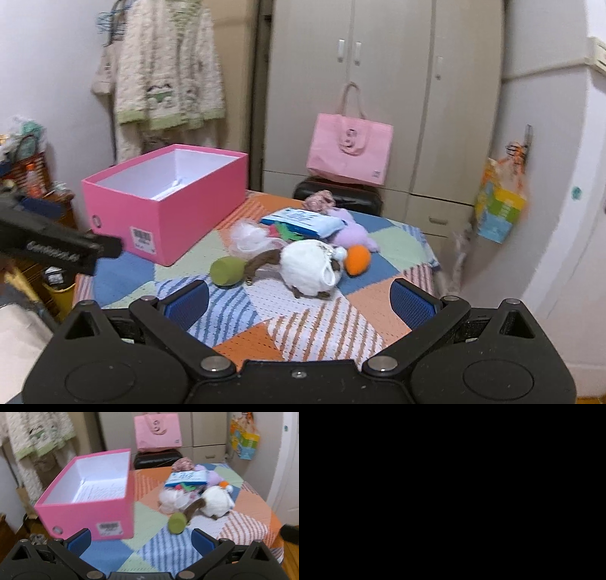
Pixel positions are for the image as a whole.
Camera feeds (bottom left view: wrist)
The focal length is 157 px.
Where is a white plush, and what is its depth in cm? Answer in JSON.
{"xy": [217, 502], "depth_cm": 31.6}
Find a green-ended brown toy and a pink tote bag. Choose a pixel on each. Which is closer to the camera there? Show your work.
Green-ended brown toy: at (176, 524), depth ≈ 31.5 cm
Pink tote bag: at (157, 431), depth ≈ 102.4 cm
Compare the depths: 31.5 < 102.4
Answer: green-ended brown toy
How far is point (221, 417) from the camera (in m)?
1.078
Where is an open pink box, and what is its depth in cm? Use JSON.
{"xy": [87, 508], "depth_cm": 27.8}
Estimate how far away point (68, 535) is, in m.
0.323
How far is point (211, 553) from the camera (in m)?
0.077
